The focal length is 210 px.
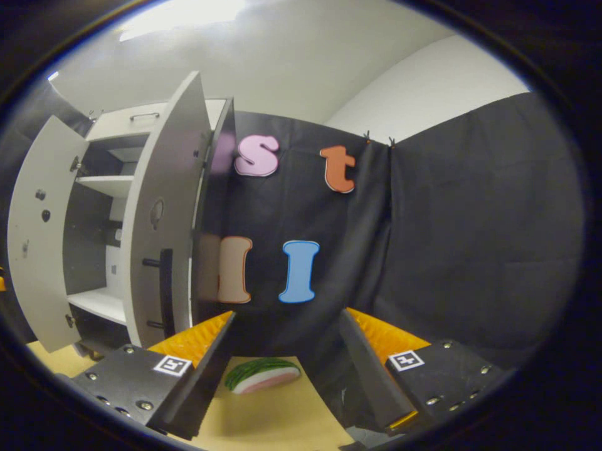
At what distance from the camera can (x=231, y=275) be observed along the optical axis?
2.466 ft

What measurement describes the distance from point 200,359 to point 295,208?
0.805 meters

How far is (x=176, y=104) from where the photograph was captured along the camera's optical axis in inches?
7.75

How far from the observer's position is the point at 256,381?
1.509 ft

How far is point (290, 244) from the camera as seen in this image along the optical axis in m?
0.840

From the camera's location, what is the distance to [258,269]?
2.592 feet

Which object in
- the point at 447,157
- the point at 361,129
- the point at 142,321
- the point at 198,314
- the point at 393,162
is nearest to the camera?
the point at 142,321

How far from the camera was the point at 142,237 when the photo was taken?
185 millimetres

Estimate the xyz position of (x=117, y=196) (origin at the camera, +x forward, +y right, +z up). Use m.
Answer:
(0.535, -0.707, 0.134)

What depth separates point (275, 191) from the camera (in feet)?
2.765

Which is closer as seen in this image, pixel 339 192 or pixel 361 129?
pixel 339 192

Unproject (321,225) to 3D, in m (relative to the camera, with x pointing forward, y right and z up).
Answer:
(0.891, 0.091, 0.002)

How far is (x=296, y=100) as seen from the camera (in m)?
1.840

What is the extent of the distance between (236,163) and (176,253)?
1.957 feet

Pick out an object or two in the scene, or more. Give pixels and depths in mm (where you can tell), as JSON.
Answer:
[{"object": "wooden table", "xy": [285, 419]}, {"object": "toy watermelon slice", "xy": [263, 374], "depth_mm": 505}]

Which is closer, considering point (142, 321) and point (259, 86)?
point (142, 321)

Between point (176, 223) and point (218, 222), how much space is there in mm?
349

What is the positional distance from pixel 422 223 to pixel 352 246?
354 mm
